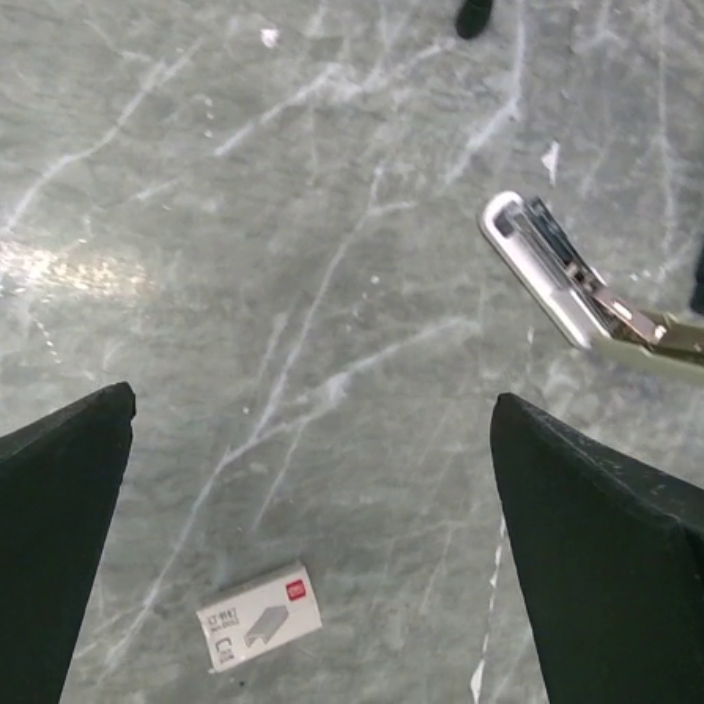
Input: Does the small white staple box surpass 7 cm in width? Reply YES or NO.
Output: NO
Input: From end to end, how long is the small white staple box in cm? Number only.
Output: 5.3
